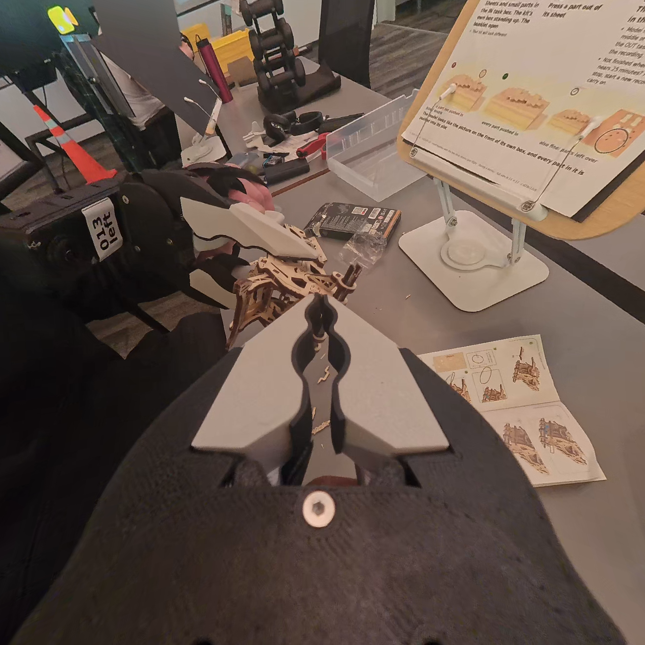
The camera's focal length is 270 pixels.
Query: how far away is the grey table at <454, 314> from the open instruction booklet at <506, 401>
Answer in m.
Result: 0.150 meters
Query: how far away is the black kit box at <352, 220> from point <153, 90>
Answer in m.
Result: 0.686 meters
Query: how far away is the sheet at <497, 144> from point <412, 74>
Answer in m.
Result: 3.331 meters
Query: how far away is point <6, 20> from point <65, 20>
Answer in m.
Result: 0.576 meters
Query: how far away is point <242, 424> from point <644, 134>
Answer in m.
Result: 0.413 meters
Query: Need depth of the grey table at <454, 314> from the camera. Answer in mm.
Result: 444 millimeters
